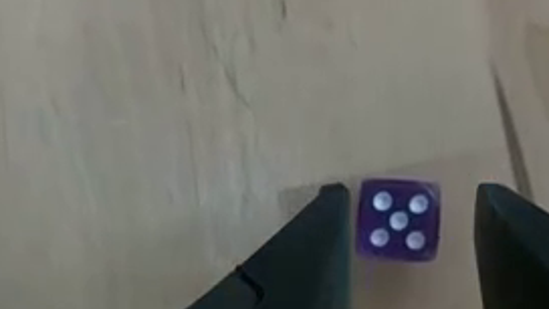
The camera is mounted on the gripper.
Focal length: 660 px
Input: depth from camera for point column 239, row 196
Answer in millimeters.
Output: 125
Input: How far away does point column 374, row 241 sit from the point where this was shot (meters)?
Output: 0.110
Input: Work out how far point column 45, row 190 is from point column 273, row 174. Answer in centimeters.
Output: 4.3
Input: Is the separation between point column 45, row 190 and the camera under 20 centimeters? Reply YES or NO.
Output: YES
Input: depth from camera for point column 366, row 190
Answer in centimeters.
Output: 11.1
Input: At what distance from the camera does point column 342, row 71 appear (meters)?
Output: 0.125
